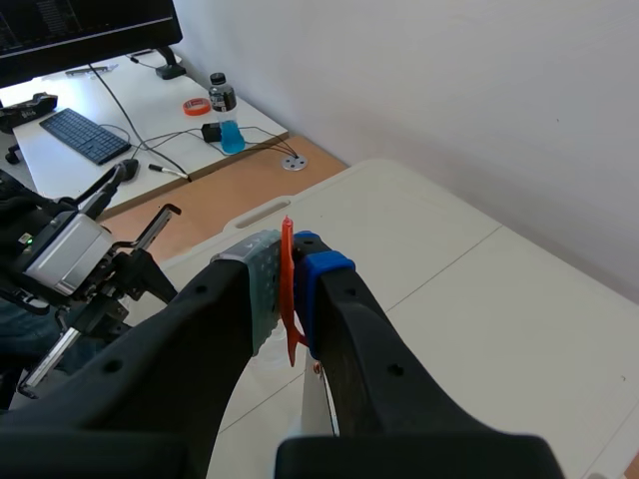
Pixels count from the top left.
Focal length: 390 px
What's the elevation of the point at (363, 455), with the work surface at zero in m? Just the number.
0.386
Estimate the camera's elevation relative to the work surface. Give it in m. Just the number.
0.432
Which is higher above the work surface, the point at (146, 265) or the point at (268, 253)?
point at (268, 253)
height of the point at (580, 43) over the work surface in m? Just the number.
0.228
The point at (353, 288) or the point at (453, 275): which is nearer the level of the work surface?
point at (453, 275)
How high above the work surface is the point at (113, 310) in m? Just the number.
0.205
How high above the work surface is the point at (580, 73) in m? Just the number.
0.193
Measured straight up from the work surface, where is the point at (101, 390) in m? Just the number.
0.375
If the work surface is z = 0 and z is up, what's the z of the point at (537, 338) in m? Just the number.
0.000
